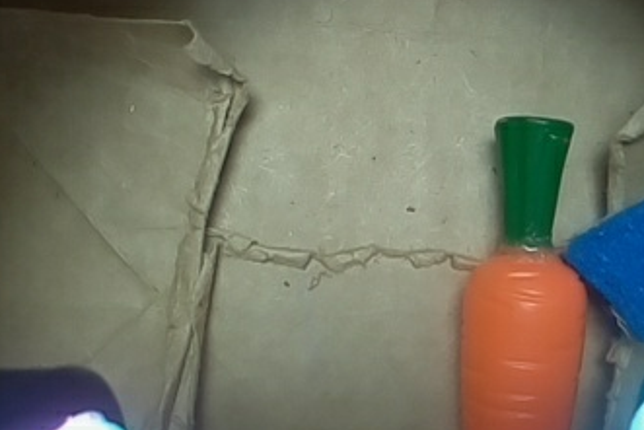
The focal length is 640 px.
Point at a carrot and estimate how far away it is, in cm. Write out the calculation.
Location: (524, 308)
Edges: (461, 377), (577, 384)
Size in the image = √((577 − 461)² + (384 − 377)²) = 116 px
Physical size ≈ 2.7 cm
Distance = focal length × physical size ÷ size in the image = 640 × 2.7 ÷ 116 = 14.9 cm
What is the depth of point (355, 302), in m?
0.165
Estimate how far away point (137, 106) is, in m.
0.167
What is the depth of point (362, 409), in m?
0.161
